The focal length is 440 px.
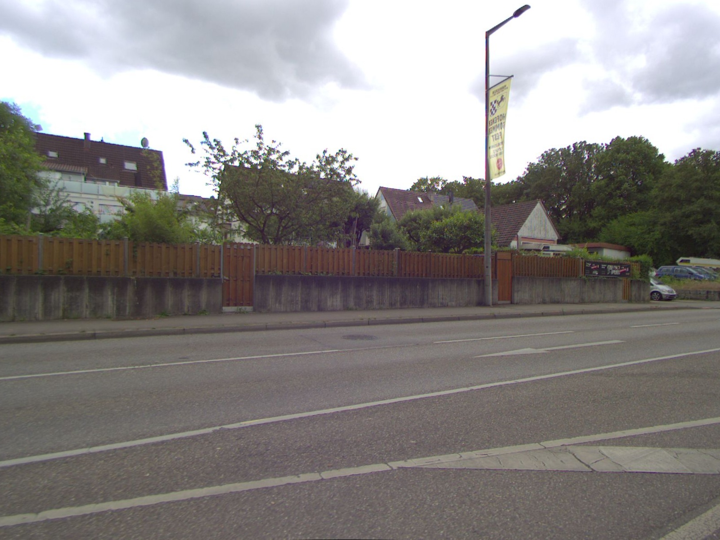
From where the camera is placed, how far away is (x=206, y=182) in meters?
20.3

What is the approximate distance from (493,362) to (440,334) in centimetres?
286

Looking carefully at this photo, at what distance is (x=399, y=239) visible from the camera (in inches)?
854

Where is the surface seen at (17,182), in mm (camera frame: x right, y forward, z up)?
(-14524, 18418, 3577)

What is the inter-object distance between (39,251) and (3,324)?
2.17 meters

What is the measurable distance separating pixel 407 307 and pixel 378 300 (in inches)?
43.6

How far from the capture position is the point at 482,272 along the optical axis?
18.6 metres

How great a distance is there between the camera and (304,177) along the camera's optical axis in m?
17.9

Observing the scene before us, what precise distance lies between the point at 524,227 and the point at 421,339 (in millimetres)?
39570

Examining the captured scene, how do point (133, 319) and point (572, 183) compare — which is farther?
point (572, 183)

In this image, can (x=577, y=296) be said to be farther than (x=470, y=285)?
Yes

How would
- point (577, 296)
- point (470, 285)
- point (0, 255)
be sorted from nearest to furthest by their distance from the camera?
point (0, 255) < point (470, 285) < point (577, 296)

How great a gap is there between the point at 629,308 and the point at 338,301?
42.3ft

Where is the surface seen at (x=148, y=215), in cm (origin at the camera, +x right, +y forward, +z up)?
(-583, 1206, 145)

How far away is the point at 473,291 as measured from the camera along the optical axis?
18.6 metres

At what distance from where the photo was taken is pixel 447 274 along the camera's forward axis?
59.6 feet

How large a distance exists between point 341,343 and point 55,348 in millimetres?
5011

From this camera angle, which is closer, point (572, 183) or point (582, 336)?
point (582, 336)

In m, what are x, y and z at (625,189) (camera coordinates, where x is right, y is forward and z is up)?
(36.32, 61.73, 10.52)

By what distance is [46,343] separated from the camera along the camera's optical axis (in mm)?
7932

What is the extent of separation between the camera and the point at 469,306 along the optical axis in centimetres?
1659

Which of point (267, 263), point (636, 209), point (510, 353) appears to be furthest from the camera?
point (636, 209)

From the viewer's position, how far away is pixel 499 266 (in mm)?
19651
